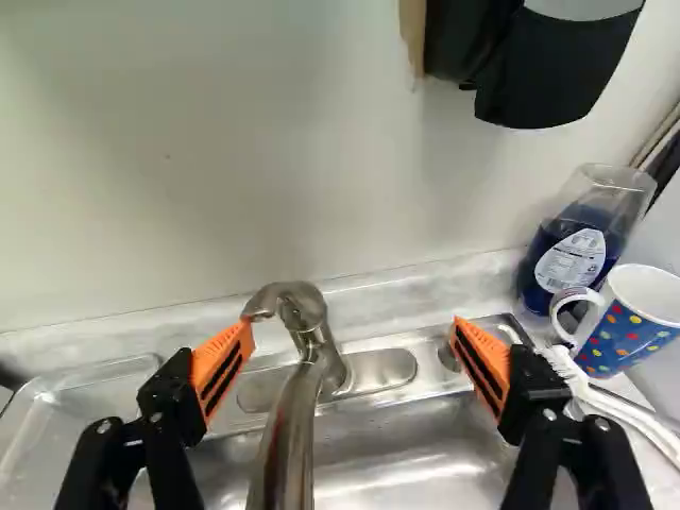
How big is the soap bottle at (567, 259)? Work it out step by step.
Actual span ≈ 21.1 cm
Opposite edges: (537, 314), (621, 167)
Span in the image = sqrt((621 - 537)^2 + (314 - 167)^2) = 169 px
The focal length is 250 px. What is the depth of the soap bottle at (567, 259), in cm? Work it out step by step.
Depth = focal length * actual span / span in the image = 250 * 21.1 / 169 = 31.2 cm
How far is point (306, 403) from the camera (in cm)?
17.6
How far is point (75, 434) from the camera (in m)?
0.365
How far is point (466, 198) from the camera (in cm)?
32.3
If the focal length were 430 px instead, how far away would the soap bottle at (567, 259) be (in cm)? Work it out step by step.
Depth = focal length * actual span / span in the image = 430 * 21.1 / 169 = 53.7 cm
